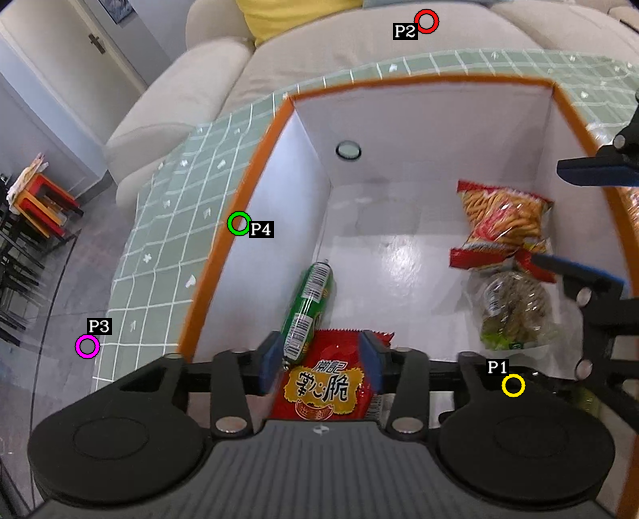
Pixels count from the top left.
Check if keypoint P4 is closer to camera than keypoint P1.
nope
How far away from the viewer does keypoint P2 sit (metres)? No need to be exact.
0.47
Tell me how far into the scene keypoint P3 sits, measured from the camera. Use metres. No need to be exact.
1.00
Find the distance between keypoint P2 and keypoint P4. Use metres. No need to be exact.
0.65
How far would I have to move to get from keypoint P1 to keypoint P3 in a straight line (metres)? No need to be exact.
1.48
